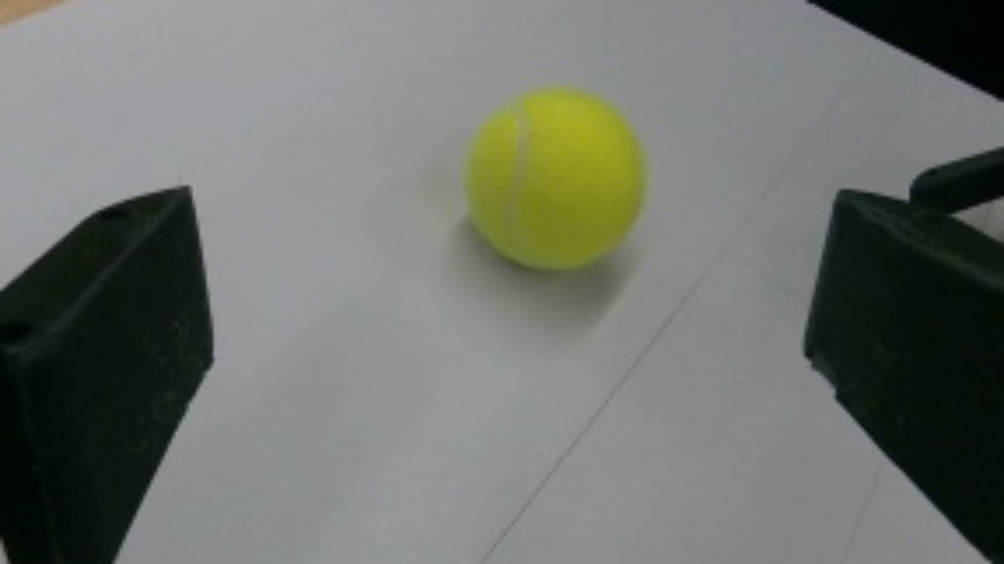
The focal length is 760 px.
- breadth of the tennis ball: 63 millimeters
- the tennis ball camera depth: 256 millimeters
